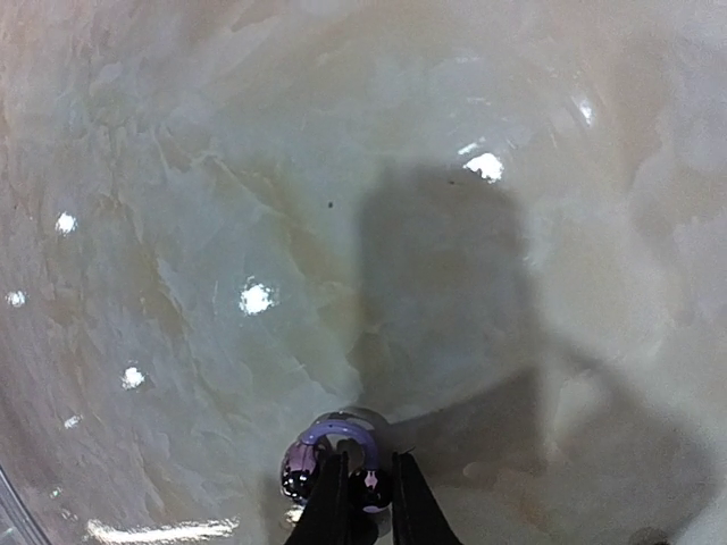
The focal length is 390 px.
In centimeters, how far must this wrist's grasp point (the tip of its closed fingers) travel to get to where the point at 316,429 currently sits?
1.8

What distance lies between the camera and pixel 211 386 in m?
0.106

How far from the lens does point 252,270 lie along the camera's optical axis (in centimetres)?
9.7

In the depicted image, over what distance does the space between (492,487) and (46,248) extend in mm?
181

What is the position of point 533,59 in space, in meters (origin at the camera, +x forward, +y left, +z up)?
(0.074, -0.038, 0.048)

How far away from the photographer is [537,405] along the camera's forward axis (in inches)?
3.33

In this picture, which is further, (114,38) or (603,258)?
(114,38)

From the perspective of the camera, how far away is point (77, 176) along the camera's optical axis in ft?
0.364

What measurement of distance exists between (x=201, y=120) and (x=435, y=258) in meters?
0.073

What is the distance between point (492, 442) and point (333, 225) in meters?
0.067

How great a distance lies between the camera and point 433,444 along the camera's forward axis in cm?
9.2

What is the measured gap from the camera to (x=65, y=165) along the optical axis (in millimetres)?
112

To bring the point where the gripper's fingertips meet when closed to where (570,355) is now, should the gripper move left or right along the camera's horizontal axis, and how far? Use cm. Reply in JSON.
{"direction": "right", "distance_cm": 4.7}

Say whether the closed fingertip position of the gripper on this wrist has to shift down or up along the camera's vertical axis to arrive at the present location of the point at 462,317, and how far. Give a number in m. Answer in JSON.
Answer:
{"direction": "up", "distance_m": 0.042}

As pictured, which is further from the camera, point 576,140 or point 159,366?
point 159,366

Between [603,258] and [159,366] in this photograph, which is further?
[159,366]

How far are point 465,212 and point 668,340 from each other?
0.201ft

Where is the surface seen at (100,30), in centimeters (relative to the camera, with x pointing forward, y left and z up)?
(10.2, 9.9, 9.0)

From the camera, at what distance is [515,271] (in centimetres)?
8.2

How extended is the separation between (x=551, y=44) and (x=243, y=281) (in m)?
0.097

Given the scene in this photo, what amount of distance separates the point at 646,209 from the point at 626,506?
0.279ft

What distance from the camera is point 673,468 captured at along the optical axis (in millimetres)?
77

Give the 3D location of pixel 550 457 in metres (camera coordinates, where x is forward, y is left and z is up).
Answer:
(0.085, -0.048, -0.049)

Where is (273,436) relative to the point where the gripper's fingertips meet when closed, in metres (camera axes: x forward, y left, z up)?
(0.011, 0.028, 0.005)

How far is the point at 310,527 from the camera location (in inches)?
2.38
